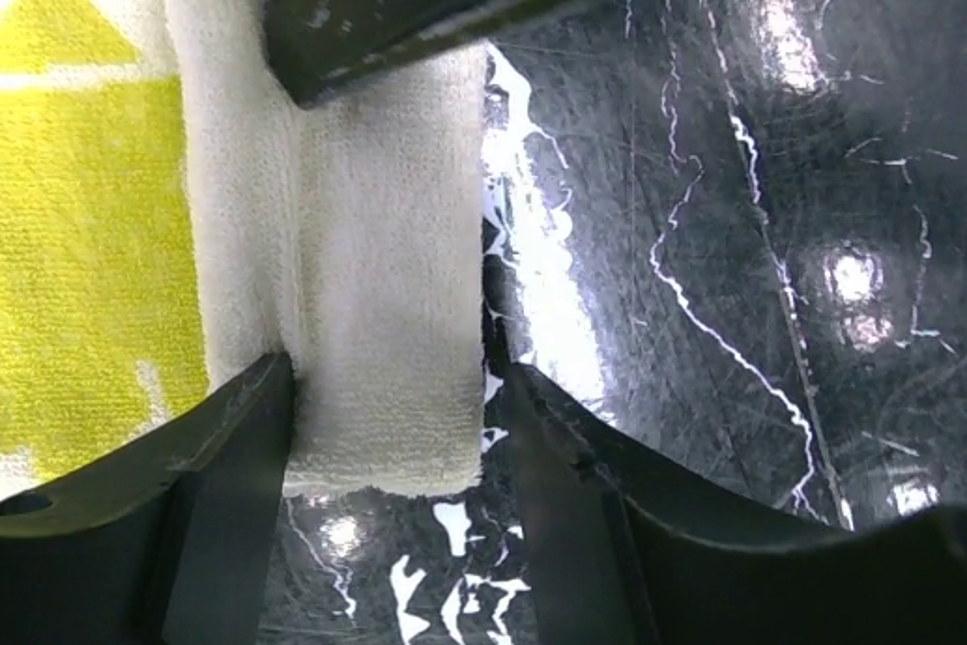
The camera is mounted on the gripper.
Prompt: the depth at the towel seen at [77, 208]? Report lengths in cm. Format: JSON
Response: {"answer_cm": 13.6}

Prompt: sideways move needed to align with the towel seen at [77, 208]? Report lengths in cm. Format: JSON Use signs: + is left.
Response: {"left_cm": 6.0}

